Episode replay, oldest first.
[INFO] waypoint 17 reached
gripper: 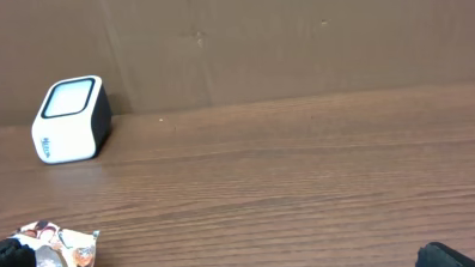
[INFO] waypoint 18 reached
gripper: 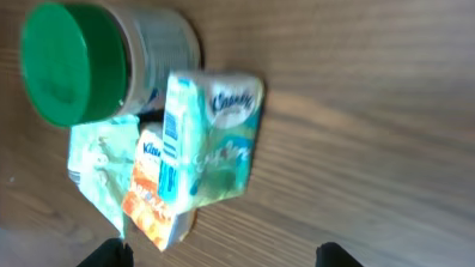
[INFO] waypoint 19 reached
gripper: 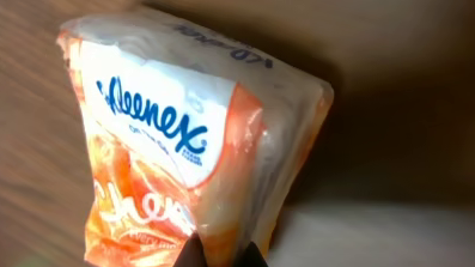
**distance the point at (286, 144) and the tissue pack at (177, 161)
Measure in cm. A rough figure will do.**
2 cm

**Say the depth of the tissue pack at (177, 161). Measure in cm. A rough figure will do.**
8 cm

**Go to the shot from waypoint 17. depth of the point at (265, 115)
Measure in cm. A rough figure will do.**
58 cm

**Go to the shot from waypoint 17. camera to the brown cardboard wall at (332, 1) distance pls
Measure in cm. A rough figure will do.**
54 cm

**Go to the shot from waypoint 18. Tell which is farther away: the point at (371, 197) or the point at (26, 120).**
the point at (26, 120)

